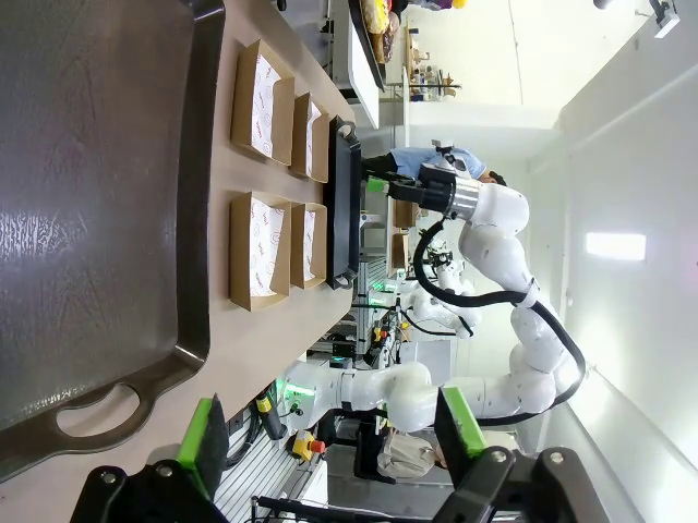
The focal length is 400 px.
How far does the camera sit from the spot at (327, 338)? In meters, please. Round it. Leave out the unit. 2.7
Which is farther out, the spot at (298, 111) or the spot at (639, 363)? spot at (639, 363)
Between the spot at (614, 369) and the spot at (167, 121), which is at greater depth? spot at (614, 369)
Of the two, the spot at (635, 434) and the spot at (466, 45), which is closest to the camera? spot at (635, 434)
